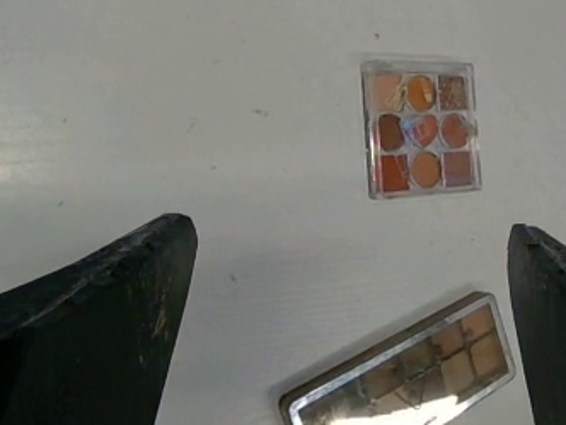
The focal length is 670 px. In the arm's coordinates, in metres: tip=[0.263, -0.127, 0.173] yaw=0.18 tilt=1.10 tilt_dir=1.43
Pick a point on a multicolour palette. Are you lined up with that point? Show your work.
Multicolour palette: pixel (420, 103)
Spot straight below the gripper: (159, 239)
Error right in the image ≈ 0.130 m
Error up in the image ≈ 0.073 m
Image right, in the arm's axes = (cos(yaw), sin(yaw)) = (cos(0.18), sin(0.18)) = (0.984, 0.179)
Image up, in the arm's axes = (-sin(yaw), cos(yaw)) = (-0.179, 0.984)
Move = error right · image right + error up · image up = 0.130 · (0.984, 0.179) + 0.073 · (-0.179, 0.984) = (0.115, 0.095) m
Target = tip + move = (0.263, -0.127) + (0.115, 0.095) = (0.378, -0.032) m
Length of the move = √(0.115² + 0.095²) = 0.149 m
Lined up (within 0.02 m)? 0.149 ≥ 0.02, so no
